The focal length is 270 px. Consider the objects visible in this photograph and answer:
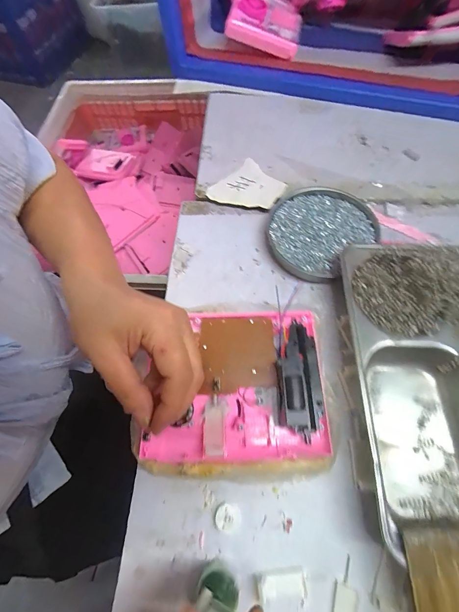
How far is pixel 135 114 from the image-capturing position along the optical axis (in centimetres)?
108.2

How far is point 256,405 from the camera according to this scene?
0.256 metres

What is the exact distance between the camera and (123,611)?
222mm

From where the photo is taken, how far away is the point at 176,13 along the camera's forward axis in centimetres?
46.5

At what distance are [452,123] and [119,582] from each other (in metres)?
0.719

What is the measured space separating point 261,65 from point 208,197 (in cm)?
32.2

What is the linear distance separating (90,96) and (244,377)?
1267 millimetres

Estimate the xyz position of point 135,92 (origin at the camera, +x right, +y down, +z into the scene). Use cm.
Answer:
(-34.7, -79.0, 101.3)

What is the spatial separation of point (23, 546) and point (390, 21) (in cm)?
101.3

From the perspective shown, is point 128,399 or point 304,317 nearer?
point 128,399

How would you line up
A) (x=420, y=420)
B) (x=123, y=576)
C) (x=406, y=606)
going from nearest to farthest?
(x=406, y=606) < (x=123, y=576) < (x=420, y=420)

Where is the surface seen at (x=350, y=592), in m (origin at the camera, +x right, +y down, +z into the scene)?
(0.098, 0.232, 0.221)

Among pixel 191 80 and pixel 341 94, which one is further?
pixel 191 80

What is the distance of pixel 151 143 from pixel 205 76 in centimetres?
71.5

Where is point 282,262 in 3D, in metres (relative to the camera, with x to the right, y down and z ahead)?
(0.068, -0.055, 0.349)

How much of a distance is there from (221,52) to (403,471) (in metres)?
0.701

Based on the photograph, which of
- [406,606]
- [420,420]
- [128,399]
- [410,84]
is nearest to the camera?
[128,399]

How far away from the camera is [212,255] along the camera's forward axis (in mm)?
365

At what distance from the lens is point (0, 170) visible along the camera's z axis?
229 mm

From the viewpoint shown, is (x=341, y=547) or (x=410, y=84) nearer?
(x=341, y=547)

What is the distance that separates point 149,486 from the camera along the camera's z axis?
0.257 meters

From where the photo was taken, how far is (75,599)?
58.5cm

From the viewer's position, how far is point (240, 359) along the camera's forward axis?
268mm
